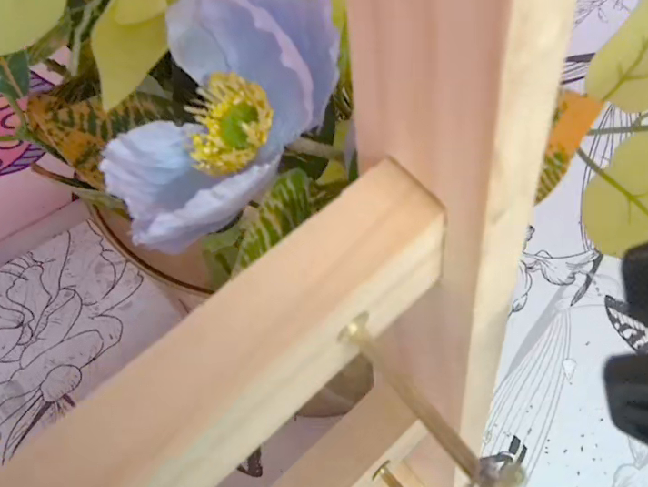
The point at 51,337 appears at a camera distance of 401 millimetres.
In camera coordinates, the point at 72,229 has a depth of 438 millimetres.
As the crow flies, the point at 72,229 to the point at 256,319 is 381 millimetres.
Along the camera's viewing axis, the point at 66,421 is 89 millimetres out.
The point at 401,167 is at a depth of 100 millimetres.
